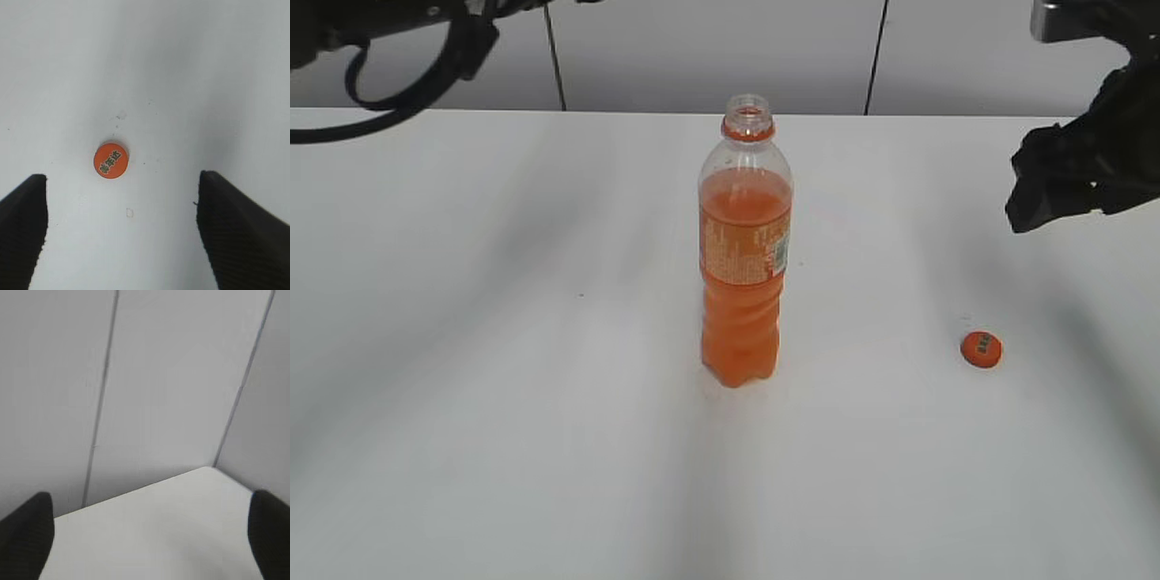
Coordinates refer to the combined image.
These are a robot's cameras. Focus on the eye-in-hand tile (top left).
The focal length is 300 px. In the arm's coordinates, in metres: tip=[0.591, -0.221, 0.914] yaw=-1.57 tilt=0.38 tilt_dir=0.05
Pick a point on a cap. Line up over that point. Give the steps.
Cap: pixel (111, 158)
Where the gripper would land: (125, 158)
Gap right in the picture ≈ -0.011 m
Gap up in the picture ≈ 0.001 m
Picture right, in the arm's axes = (cos(yaw), sin(yaw)) = (cos(-1.57), sin(-1.57)) = (0.001, -1.000)
Picture up, in the arm's axes = (-sin(yaw), cos(yaw)) = (1.000, 0.001)
Move = gap right × picture right + gap up × picture up = -0.011 × (0.001, -1.000) + 0.001 × (1.000, 0.001) = (0.001, 0.011) m
New position = tip + move = (0.591, -0.221) + (0.001, 0.011) = (0.592, -0.210) m
Distance to move = √(0.001² + 0.011²) = 0.011 m
Lined up before moving (within 0.02 m)? 0.011 < 0.02, so yes
